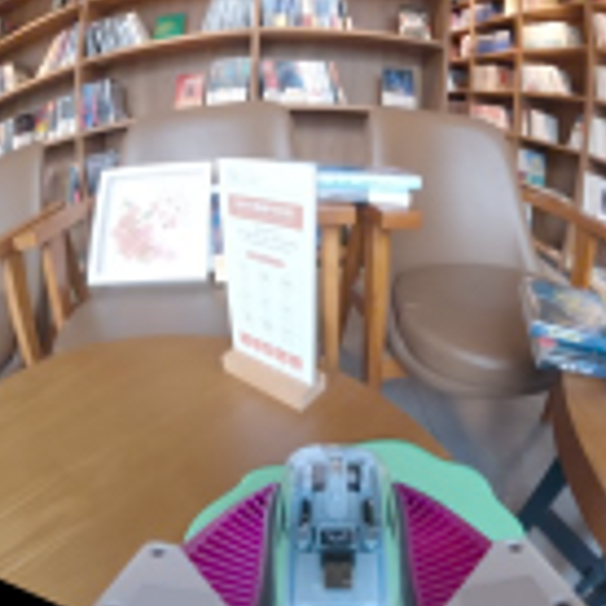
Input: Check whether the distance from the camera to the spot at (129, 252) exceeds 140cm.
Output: nope
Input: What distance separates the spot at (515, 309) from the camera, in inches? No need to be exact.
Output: 29in
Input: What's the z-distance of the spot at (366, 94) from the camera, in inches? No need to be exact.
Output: 72in
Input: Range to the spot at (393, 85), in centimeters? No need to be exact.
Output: 166cm
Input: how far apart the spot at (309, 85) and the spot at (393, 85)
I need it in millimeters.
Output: 431mm
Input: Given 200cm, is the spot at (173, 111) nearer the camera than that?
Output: yep
